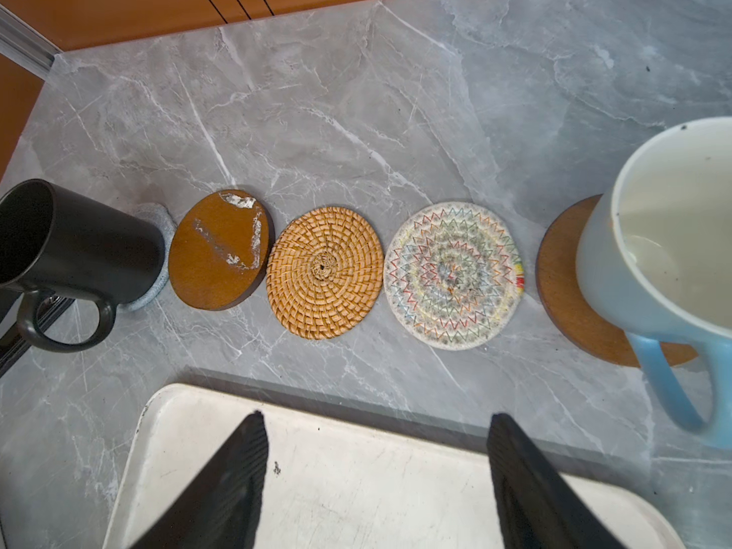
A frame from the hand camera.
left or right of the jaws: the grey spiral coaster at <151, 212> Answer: Left, as far as I can tell.
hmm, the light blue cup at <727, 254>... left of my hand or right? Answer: Right, that's it.
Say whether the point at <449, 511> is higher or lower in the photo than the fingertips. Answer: In the photo, the point at <449, 511> appears lower than the fingertips.
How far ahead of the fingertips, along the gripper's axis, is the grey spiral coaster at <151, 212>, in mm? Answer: The grey spiral coaster at <151, 212>: 272 mm.
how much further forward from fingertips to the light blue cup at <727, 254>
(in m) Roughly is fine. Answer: About 0.09 m, forward only.
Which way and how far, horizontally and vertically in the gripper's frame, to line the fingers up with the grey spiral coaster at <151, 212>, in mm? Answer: Go 240 mm left and 52 mm down.
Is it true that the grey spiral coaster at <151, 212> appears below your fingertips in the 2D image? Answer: No.
